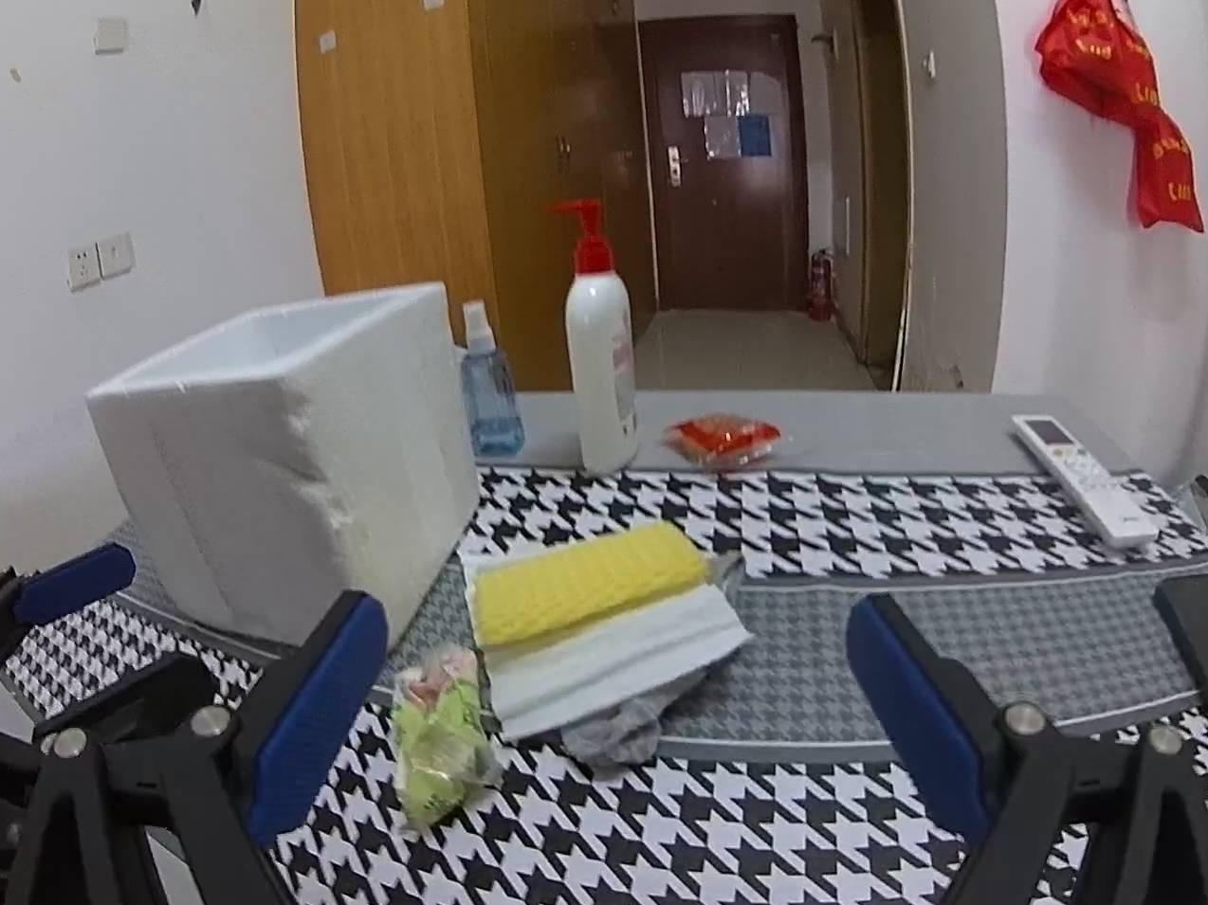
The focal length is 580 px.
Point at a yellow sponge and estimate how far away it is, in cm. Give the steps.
Pixel: (601, 576)
Endpoints: (474, 613), (697, 549)
Apparent span = √((697 − 474)² + (613 − 549)²) = 232 px
Physical span ≈ 11.4 cm
Depth = focal length × physical span ÷ apparent span = 580 × 11.4 ÷ 232 = 28.5 cm
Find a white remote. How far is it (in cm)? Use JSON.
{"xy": [1107, 504], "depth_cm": 29.4}
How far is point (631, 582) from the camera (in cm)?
27.0
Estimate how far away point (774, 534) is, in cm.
35.4
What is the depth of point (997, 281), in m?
1.138
